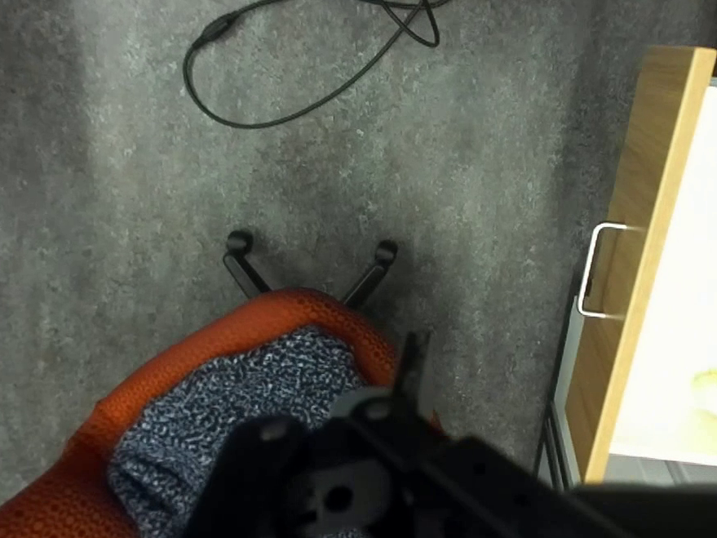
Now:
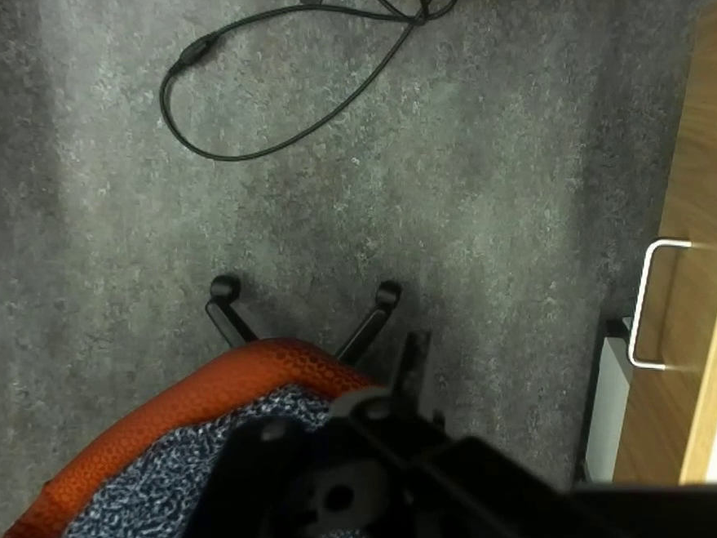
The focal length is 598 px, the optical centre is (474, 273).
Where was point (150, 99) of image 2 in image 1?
[174, 69]
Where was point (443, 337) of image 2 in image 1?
[433, 292]
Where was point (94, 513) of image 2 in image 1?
[145, 424]
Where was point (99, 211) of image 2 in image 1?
[125, 169]
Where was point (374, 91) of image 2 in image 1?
[379, 71]
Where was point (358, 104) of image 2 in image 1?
[364, 82]
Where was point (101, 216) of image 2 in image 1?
[127, 174]
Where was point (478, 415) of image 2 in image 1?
[462, 360]
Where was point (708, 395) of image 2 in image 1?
[628, 334]
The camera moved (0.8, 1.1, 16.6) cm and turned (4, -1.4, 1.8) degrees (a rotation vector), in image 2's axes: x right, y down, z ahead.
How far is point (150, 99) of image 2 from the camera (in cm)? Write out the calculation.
Same point in image 1: (174, 69)
Lens distortion: small
Corrected for the turn = (174, 69) rotated by (-4, 1.4, -1.8) degrees = (193, 126)
Disparity in x = 193 - 150 = 43 px
Pixels from centre = 193 - 474 = -281 px
Depth = (focal length * move right - pixels from centre * move ahead) / disparity = (598 * 0.8 - (-281) * 16.6) / 43 = (478.4 - (-4664.6)) / 43 = 5143 / 43 = 119.6 cm
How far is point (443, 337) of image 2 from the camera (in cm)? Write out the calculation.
Same point in image 1: (433, 292)
Lens distortion: small
Corrected for the turn = (433, 292) rotated by (-4, 1.4, -1.8) degrees = (449, 335)
Disparity in x = 449 - 443 = 6 px, too small to triangulate
Estimated depth ~ 136.9 cm
